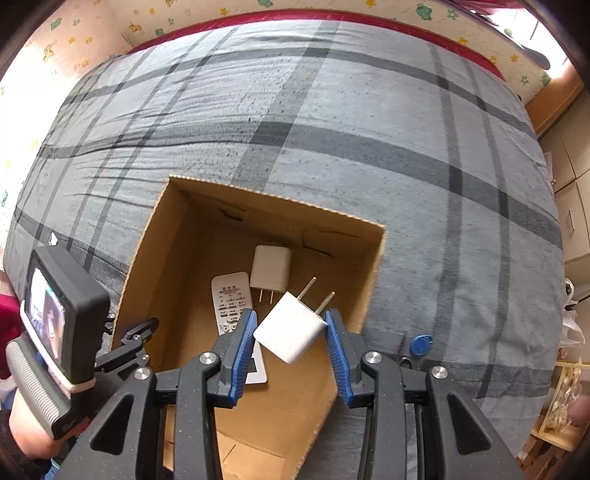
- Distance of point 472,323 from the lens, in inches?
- 9.0 inches
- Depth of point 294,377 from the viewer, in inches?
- 9.8 inches
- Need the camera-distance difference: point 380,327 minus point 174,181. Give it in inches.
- 1.8 inches
